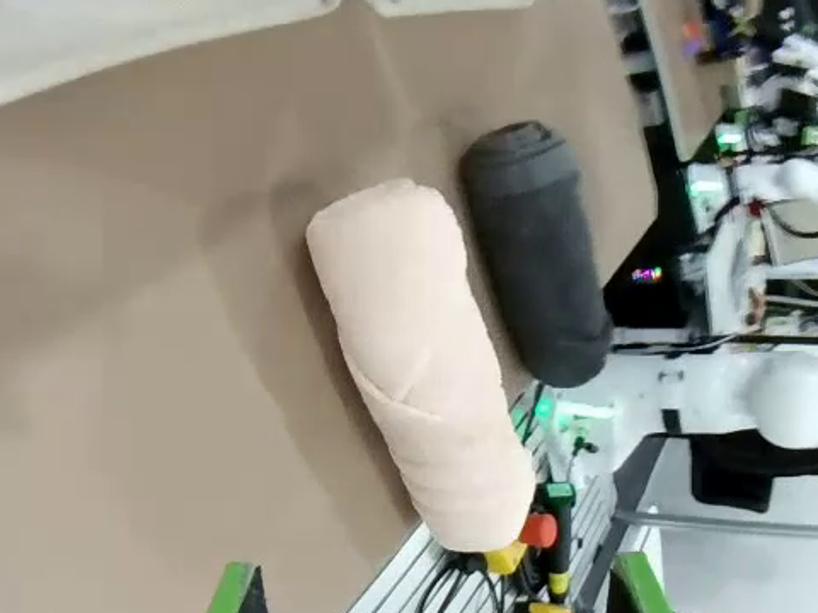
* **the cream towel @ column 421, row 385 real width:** 0.077 meters
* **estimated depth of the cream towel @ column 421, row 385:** 0.314 meters
